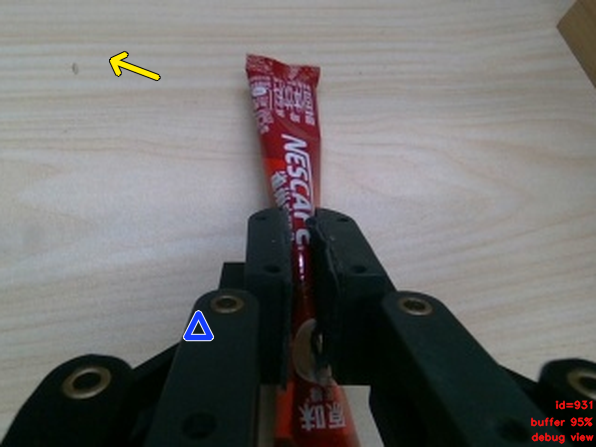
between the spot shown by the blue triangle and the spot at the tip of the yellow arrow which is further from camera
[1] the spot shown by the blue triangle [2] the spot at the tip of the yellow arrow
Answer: 2
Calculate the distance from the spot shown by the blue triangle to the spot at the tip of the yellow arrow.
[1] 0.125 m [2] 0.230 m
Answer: 1
